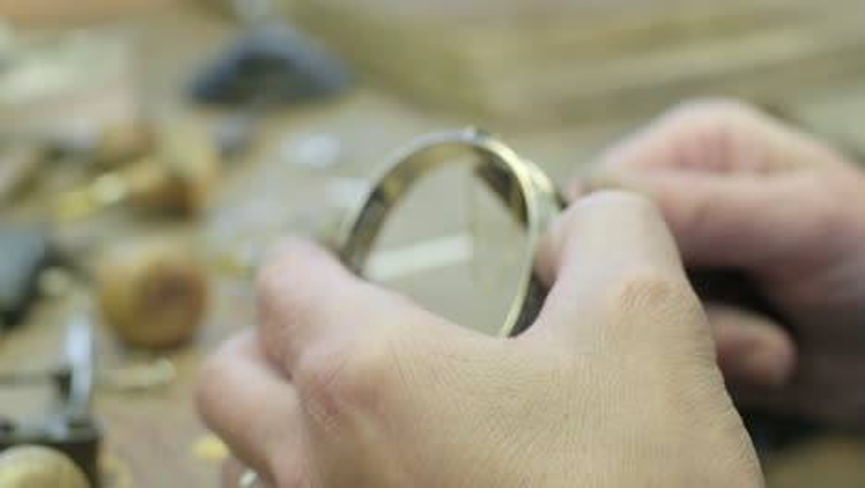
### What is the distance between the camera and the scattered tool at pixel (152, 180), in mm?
Relative to the camera, the scattered tool at pixel (152, 180) sits at a depth of 692 mm.

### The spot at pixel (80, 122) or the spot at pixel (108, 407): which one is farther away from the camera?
Comparing the spot at pixel (80, 122) with the spot at pixel (108, 407), the object at greater depth is the spot at pixel (80, 122).

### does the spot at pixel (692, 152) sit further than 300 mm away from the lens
Yes.

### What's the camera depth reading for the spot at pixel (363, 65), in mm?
The image puts the spot at pixel (363, 65) at a depth of 896 mm.

